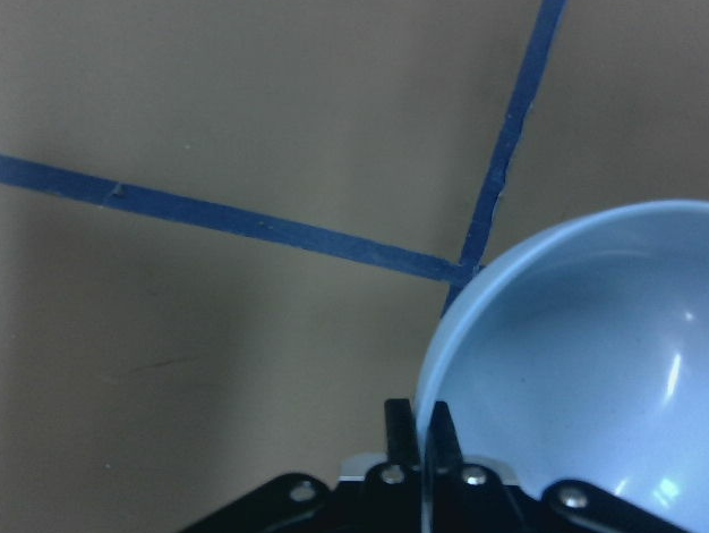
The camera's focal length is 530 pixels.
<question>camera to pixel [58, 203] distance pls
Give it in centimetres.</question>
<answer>19.1</answer>
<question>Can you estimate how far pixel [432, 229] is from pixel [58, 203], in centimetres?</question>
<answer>14.2</answer>
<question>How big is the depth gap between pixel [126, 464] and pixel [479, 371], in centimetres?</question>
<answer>3.2</answer>
